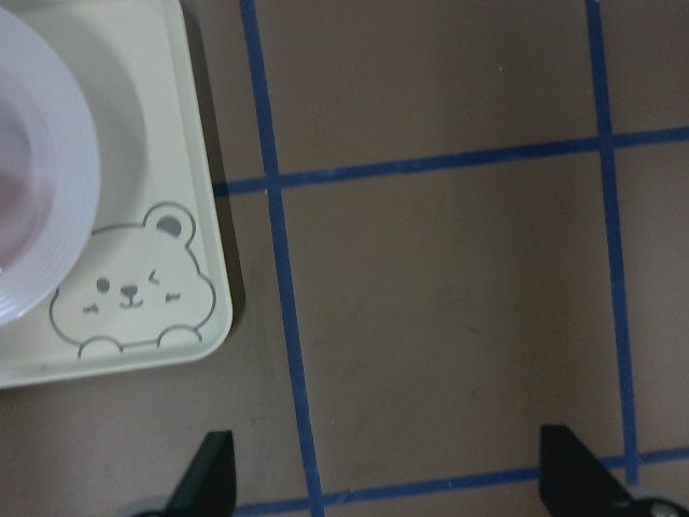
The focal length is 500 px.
### how far from the white round plate at x=48, y=140 are the gripper tips right now
Answer in centimeters.
Roughly 31.2 cm.

